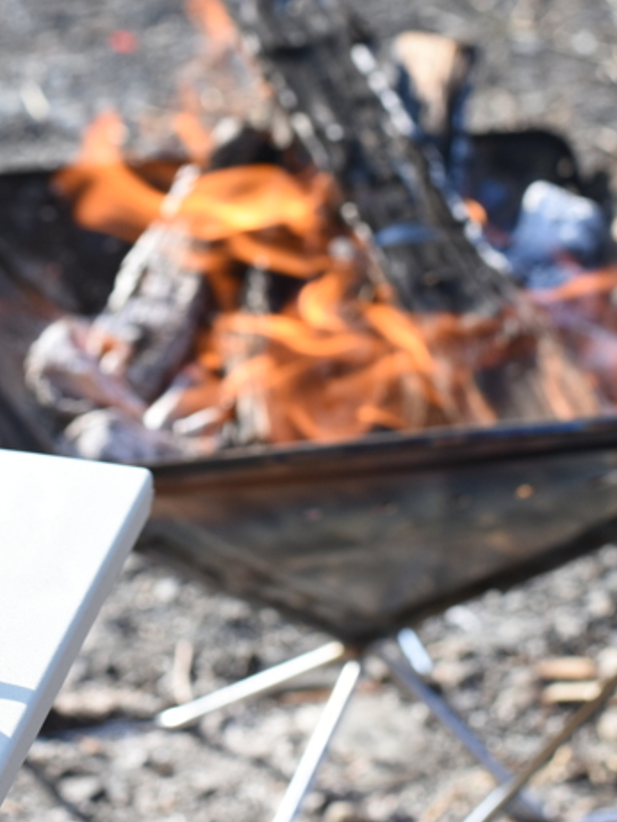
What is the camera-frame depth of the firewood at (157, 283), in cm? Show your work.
Edges: (198, 168), (99, 362)
True span across the view ≈ 29.0 cm
Span in pixels = √((198 − 99)² + (362 − 168)²) = 218 px
Focal length ≈ 1550 px
Depth = focal length × true span ÷ span in pixels = 1550 × 29.0 ÷ 218 = 206.2 cm
